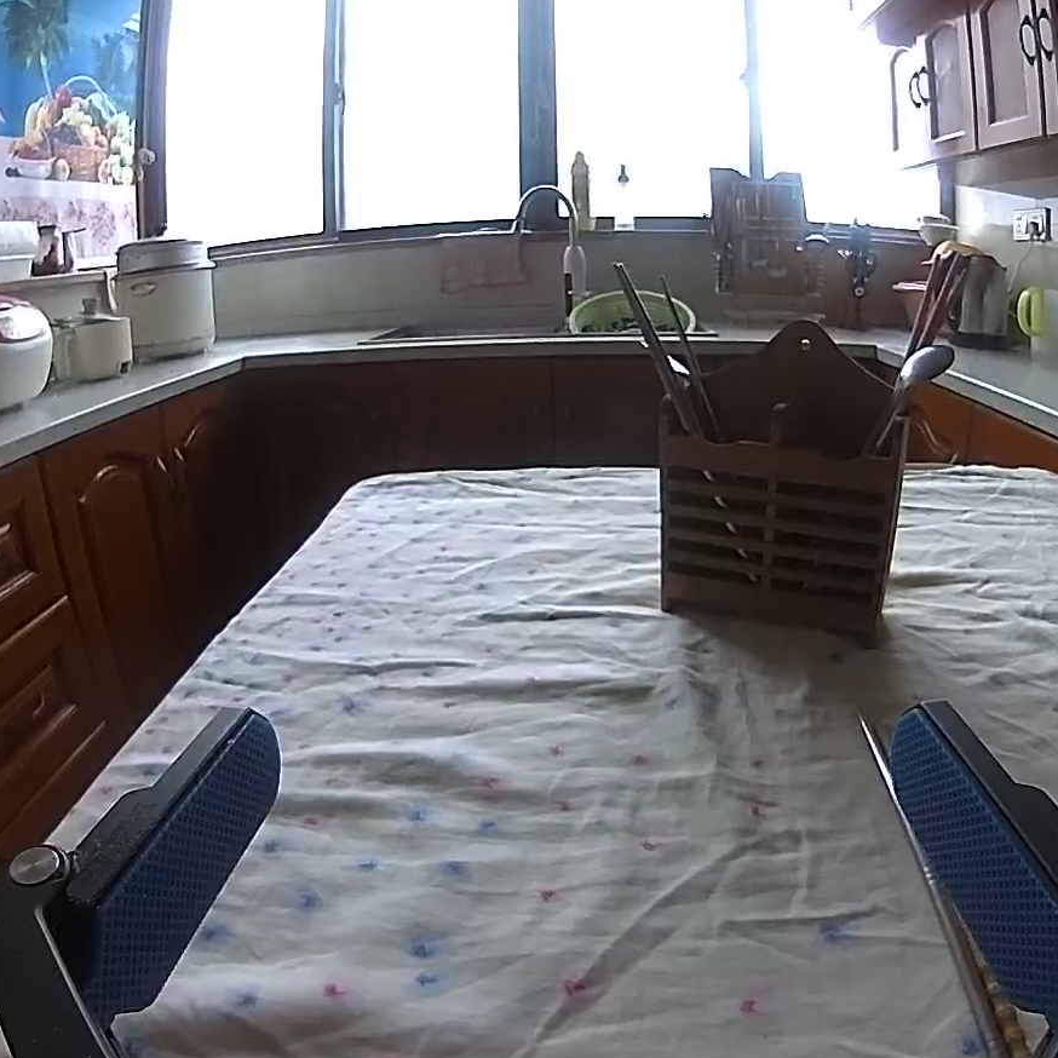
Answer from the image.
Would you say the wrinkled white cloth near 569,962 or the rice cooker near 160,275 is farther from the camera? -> the rice cooker
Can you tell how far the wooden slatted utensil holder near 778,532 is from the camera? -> ~17.1in
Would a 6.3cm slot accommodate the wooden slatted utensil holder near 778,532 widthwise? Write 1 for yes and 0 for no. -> 0
